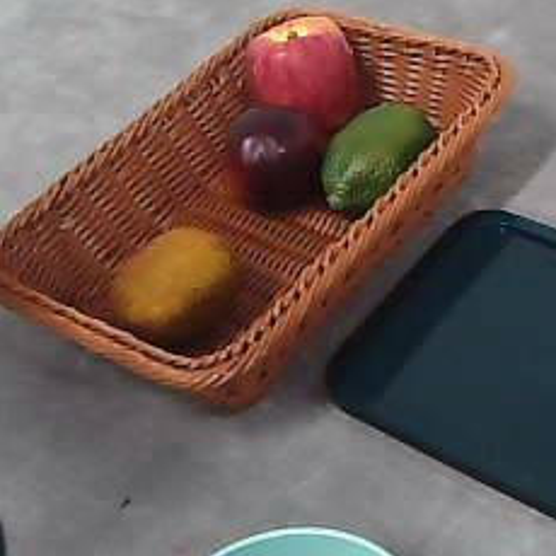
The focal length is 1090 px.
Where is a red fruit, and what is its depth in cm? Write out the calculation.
Position in the image: (300, 64)
Opposite edges: (251, 96), (354, 62)
Size in the image = √((354 - 251)² + (96 - 62)²) = 108 px
Actual size ≈ 6.7 cm
Distance = focal length · actual size / size in the image = 1090 · 6.7 / 108 = 67.6 cm
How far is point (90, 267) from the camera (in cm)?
63.4
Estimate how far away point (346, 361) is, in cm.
57.5
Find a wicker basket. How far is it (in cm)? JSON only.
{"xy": [155, 177], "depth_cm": 65.8}
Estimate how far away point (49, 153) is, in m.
0.75
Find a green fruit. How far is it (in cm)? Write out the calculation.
Position in the image: (371, 153)
Opposite edges: (327, 195), (415, 108)
Size in the image = √((415 - 327)² + (195 - 108)²) = 124 px
Actual size ≈ 7.2 cm
Distance = focal length · actual size / size in the image = 1090 · 7.2 / 124 = 63.3 cm
